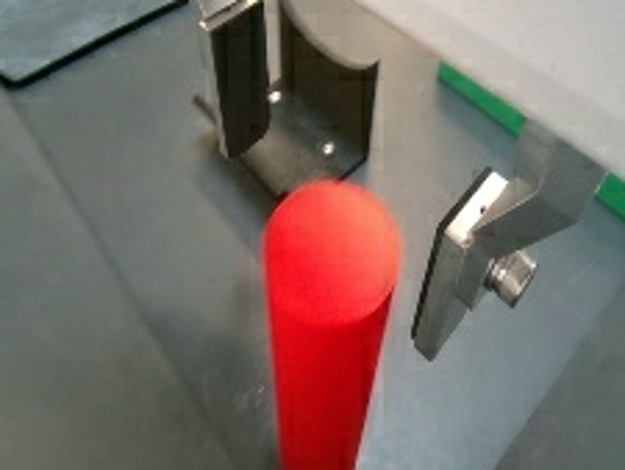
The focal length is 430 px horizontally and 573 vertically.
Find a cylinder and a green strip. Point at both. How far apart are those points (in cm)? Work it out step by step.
Cylinder: pixel (329, 248), depth ≈ 15.6 cm
Green strip: pixel (620, 198), depth ≈ 36.3 cm
Offset across the image ≈ 26.2 cm
Depth offset = 36.3 - 15.6 = 20.7 cm
Distance = √(offset across the image² + depth offset²) = √(26.2² + 20.7²) = 33.4 cm
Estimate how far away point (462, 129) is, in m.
0.419
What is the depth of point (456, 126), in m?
0.420
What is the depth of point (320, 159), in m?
0.387
